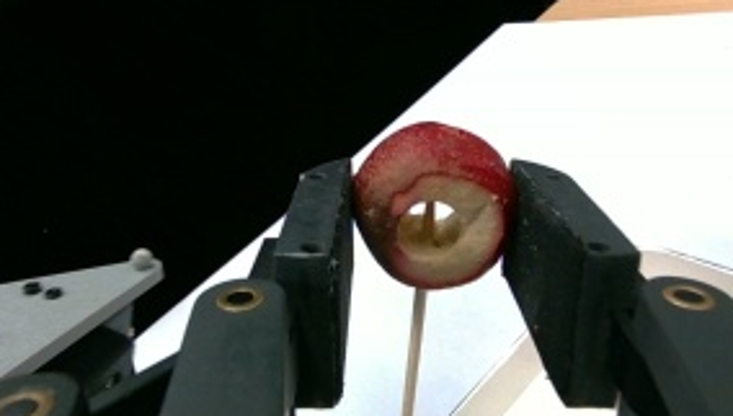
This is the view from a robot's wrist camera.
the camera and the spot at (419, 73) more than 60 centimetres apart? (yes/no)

yes

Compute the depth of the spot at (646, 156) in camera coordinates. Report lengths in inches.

Looks like 13.0 inches.

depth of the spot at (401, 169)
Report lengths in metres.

Approximately 0.088 metres.

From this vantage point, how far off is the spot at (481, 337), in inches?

It's about 11.9 inches away.

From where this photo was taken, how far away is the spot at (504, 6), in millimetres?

That's 1499 millimetres.

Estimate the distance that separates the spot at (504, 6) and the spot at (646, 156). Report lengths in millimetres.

Somewhere around 1299 millimetres.

